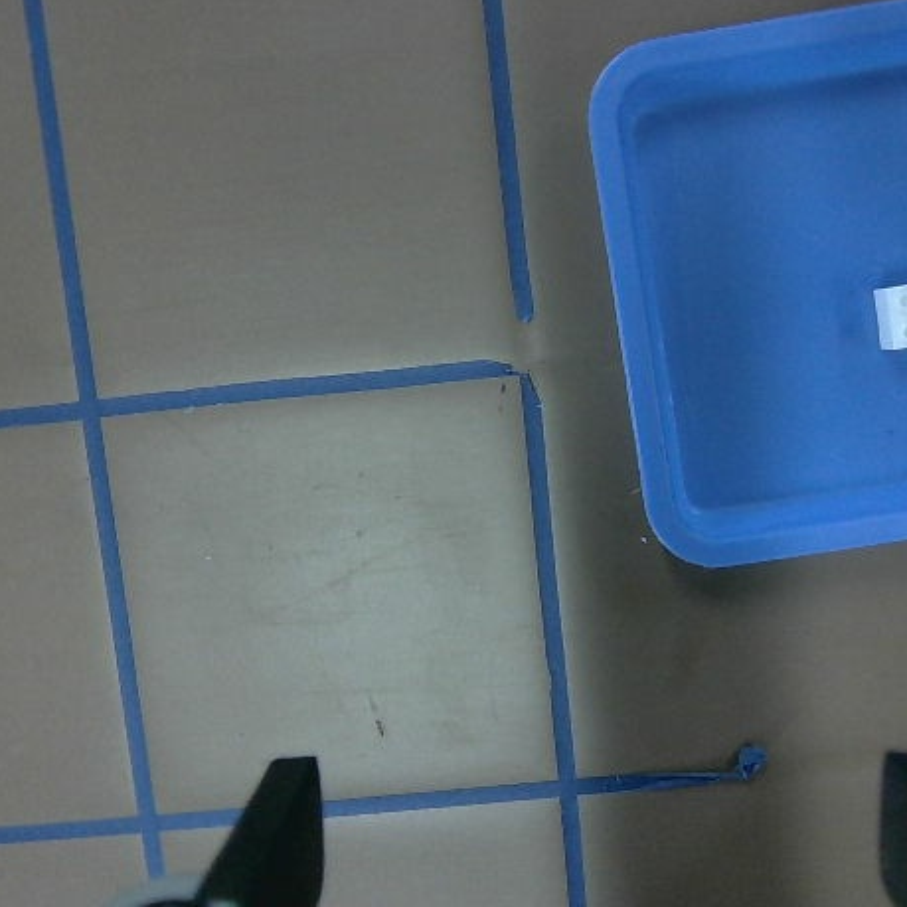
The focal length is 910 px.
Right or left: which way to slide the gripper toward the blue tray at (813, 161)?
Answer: Right, I think.
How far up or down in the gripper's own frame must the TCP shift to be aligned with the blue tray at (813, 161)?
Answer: Shift 0.168 m up.
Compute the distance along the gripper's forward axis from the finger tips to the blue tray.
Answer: Approximately 0.342 m.
